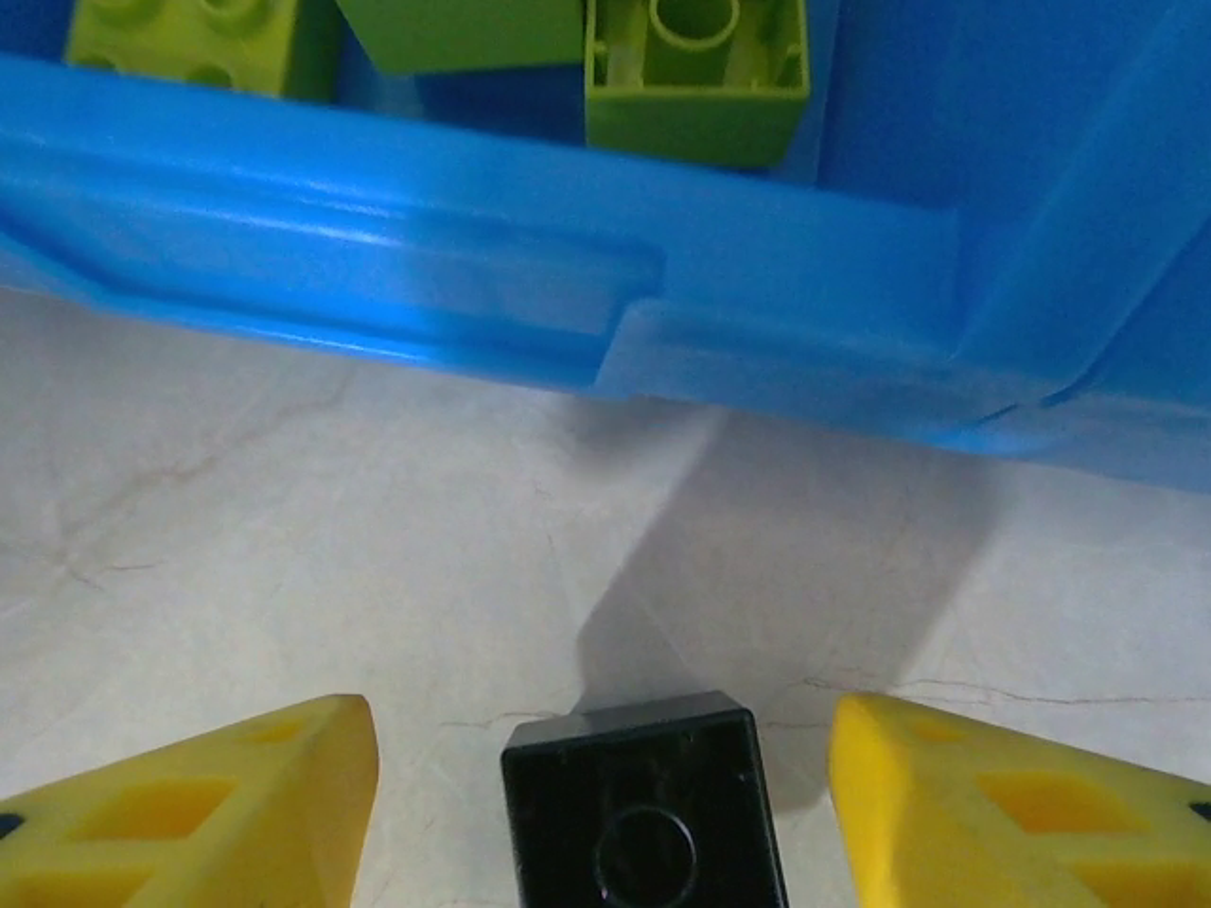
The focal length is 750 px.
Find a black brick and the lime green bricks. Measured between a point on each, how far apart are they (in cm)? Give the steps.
Black brick: at (644, 804), depth ≈ 9.0 cm
Lime green bricks: at (691, 76), depth ≈ 10.8 cm
Offset across the image ≈ 9.9 cm
Depth offset = 10.8 - 9.0 = 1.8 cm
Total distance = √(offset across the image² + depth offset²) = √(9.9² + 1.8²) = 10.1 cm
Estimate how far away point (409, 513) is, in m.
0.119
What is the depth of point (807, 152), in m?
0.124
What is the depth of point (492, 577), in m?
0.117
